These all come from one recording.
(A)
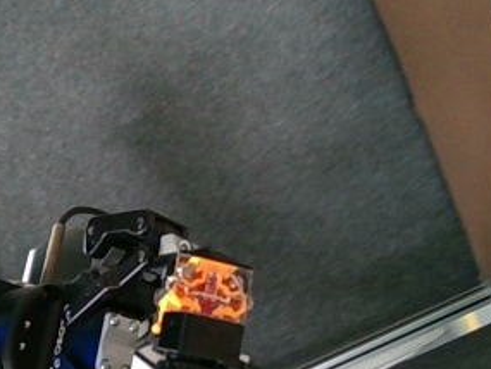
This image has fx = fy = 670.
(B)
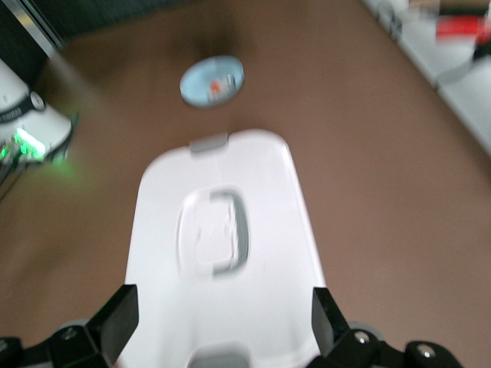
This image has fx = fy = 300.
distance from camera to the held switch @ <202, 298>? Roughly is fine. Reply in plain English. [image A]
About 0.3 meters.
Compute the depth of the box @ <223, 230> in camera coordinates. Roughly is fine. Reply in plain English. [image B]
I'd estimate 0.4 meters.
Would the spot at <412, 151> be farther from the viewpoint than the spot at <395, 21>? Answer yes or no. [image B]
no
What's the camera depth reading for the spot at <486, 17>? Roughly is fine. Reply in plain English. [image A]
It's 1.1 meters away.
